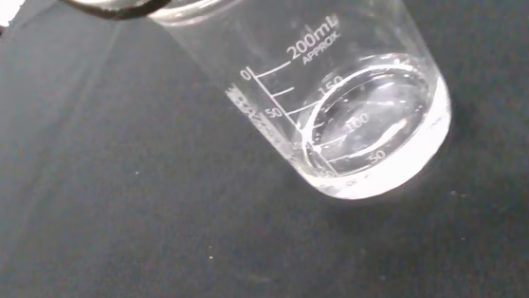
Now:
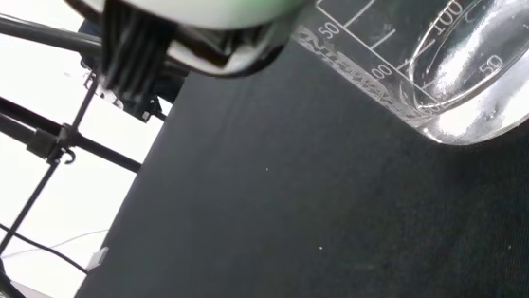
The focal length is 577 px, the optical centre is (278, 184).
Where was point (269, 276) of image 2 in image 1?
[152, 276]
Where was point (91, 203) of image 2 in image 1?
out of view
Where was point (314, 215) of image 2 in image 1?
[199, 226]
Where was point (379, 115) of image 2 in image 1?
[260, 147]
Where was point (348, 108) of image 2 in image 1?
[226, 132]
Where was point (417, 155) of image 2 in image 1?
[301, 192]
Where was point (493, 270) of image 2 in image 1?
[371, 293]
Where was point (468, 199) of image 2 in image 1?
[349, 237]
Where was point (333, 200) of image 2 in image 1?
[219, 216]
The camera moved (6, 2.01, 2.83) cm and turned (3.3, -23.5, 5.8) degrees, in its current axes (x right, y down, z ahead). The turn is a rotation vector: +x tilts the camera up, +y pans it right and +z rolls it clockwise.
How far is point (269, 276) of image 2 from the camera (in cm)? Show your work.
Same point in image 1: (152, 276)
Lens distortion: small
Without the rotation = (152, 276) rotated by (-3.3, 23.5, -5.8) degrees = (404, 311)
Disparity in x = 404 - 269 = 135 px
Pixels from centre = 404 - 278 = 126 px
Depth = (focal length · move right - pixels from centre · move ahead) / disparity = (577 · 6 - 126 · 2.83) / 135 = (3462 - 356.58) / 135 = 3105.42 / 135 = 23.0 cm
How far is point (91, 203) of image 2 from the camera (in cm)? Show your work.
Same point in image 1: out of view, so can't triangulate
Depth by eye ≈ 232.7 cm
